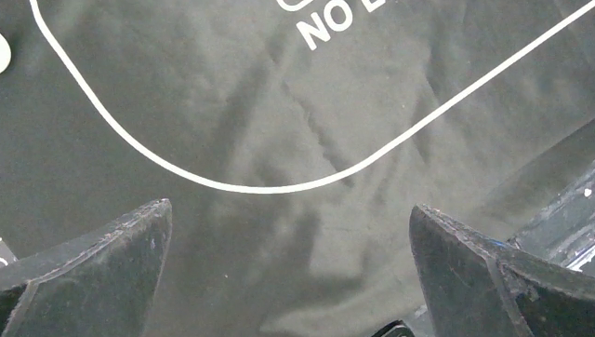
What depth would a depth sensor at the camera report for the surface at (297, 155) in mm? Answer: 302 mm
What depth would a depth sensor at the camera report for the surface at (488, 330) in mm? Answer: 91 mm
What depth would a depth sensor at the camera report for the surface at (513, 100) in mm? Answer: 320 mm
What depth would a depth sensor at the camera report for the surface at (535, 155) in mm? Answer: 324 mm
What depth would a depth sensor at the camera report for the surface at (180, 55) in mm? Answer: 289 mm
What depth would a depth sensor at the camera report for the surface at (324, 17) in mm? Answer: 299 mm
